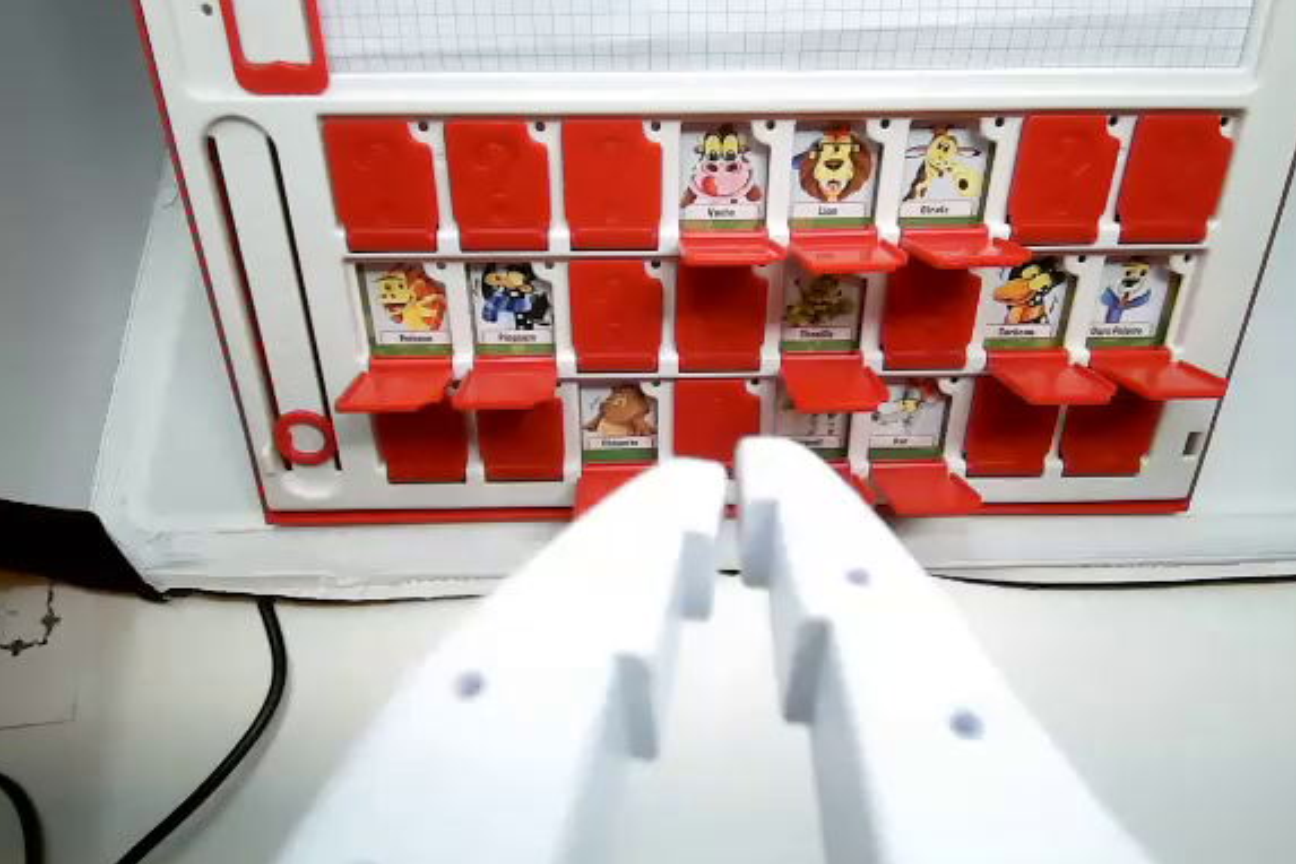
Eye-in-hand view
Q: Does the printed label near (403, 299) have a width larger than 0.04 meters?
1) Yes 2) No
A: 2
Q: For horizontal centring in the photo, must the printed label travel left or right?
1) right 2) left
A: 1
